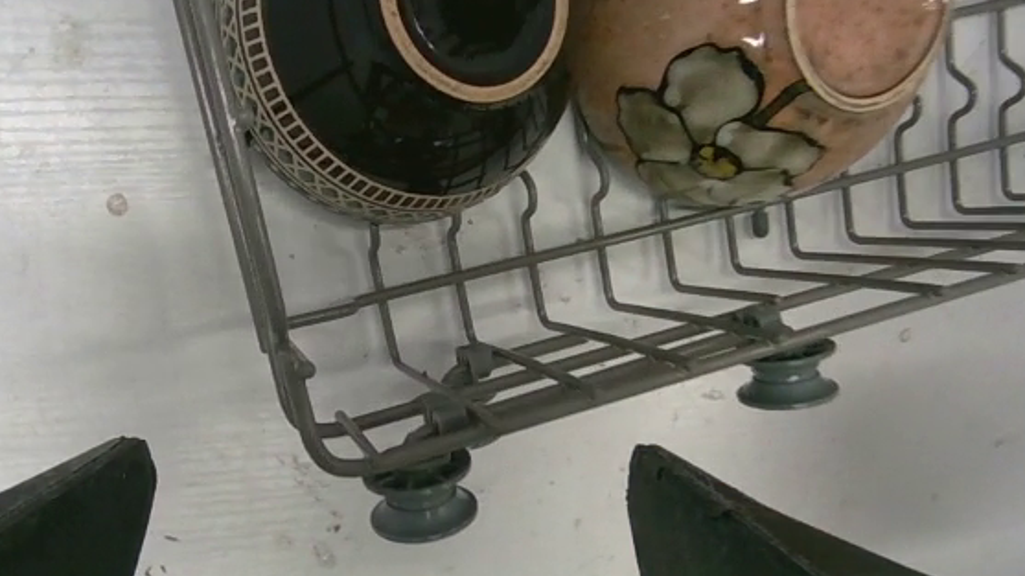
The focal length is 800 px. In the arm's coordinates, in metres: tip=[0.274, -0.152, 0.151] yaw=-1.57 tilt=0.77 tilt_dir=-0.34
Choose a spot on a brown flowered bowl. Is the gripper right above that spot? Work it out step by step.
Brown flowered bowl: pixel (744, 43)
Where the gripper would land: (283, 350)
Offset right in the picture ≈ 0.124 m
Offset up in the picture ≈ 0.097 m
Picture right, in the arm's axes = (cos(yaw), sin(yaw)) = (cos(-1.57), sin(-1.57)) = (0.001, -1.000)
Picture up, in the arm's axes = (-sin(yaw), cos(yaw)) = (1.000, 0.001)
Move = offset right × picture right + offset up × picture up = 0.124 × (0.001, -1.000) + 0.097 × (1.000, 0.001) = (0.097, -0.124) m
Target = tip + move = (0.274, -0.152) + (0.097, -0.124) = (0.371, -0.276) m
Distance to move = √(0.097² + (-0.124)²) = 0.157 m
Lined up (within 0.02 m)? 0.157 ≥ 0.02, so no
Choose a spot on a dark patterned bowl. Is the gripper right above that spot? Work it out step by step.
Dark patterned bowl: pixel (414, 54)
Where the gripper would land: (283, 350)
Offset right in the picture ≈ 0.021 m
Offset up in the picture ≈ 0.085 m
Picture right, in the arm's axes = (cos(yaw), sin(yaw)) = (cos(-1.57), sin(-1.57)) = (0.001, -1.000)
Picture up, in the arm's axes = (-sin(yaw), cos(yaw)) = (1.000, 0.001)
Move = offset right × picture right + offset up × picture up = 0.021 × (0.001, -1.000) + 0.085 × (1.000, 0.001) = (0.085, -0.021) m
Target = tip + move = (0.274, -0.152) + (0.085, -0.021) = (0.359, -0.173) m
Distance to move = √(0.085² + (-0.021)²) = 0.088 m
Lined up (within 0.02 m)? 0.088 ≥ 0.02, so no
